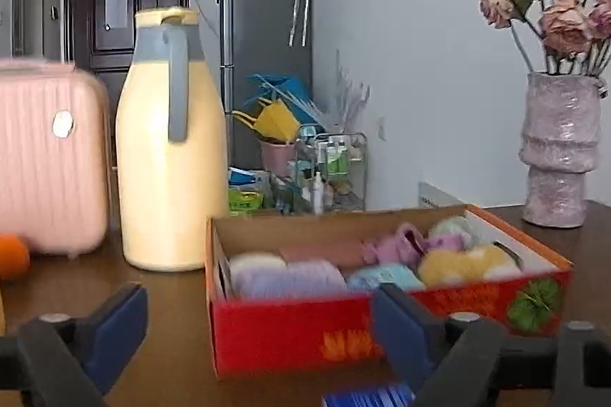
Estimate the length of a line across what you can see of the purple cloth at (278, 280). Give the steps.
True size ≈ 10.0 cm
Opposite edges: (239, 284), (342, 276)
Apparent size = sqrt((342 - 239)^2 + (284 - 276)^2) = 103 px
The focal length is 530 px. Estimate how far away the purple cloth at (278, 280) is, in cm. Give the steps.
Depth = focal length * true size / apparent size = 530 * 10.0 / 103 = 51.5 cm
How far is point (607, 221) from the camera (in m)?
0.763
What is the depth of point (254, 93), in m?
3.212
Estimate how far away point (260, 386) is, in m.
0.390
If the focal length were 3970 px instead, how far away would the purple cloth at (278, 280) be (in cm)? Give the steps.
Depth = focal length * true size / apparent size = 3970 * 10.0 / 103 = 385.4 cm
